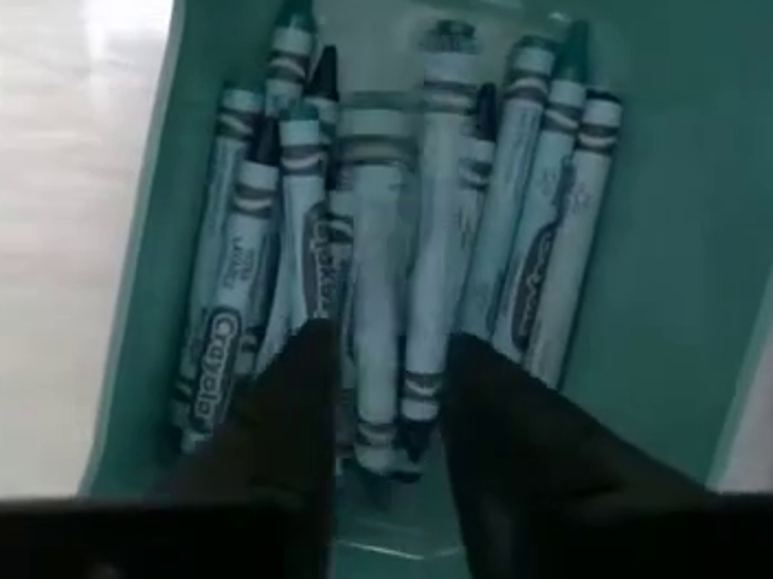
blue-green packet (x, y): Blue-green packet not found
the teal basket at [714, 174] distance from fingertips: 7.1 centimeters
